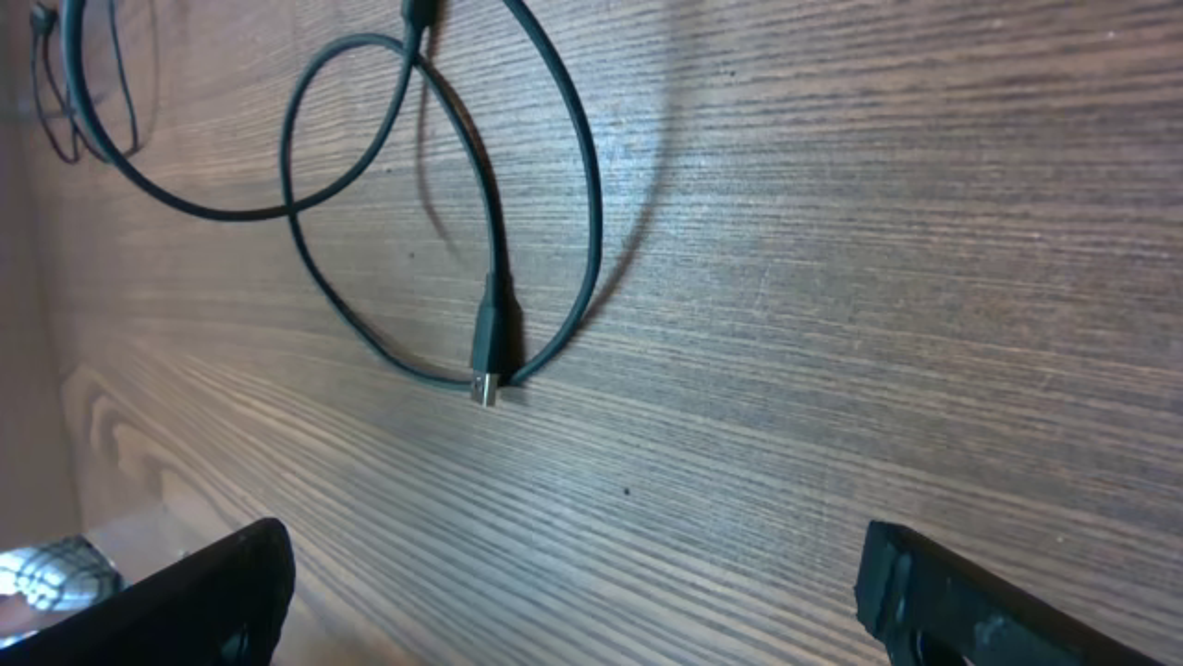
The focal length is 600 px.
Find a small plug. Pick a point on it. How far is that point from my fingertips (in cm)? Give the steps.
Where the fingertips would meet: at (584, 551), depth ≈ 9.5 cm
Small plug: at (490, 354), depth ≈ 22.0 cm
Ahead = object depth - fingertip depth = 22.0 - 9.5 = 12.5 cm
Right of the fingertips ≈ -3.5 cm
Down from the fingertips ≈ -2.6 cm
Total distance = √(ahead² + right² + down²) = √(12.5² + (-3.5)² + (-2.6)²) = 13.2 cm
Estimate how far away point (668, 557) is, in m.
0.20
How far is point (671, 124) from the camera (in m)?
0.17
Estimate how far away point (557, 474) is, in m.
0.22
